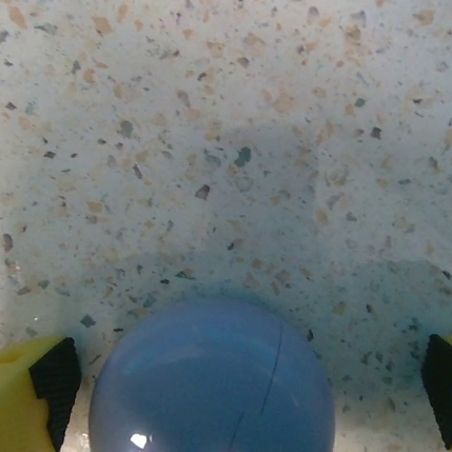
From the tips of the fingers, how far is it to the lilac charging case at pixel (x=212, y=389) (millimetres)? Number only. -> 18
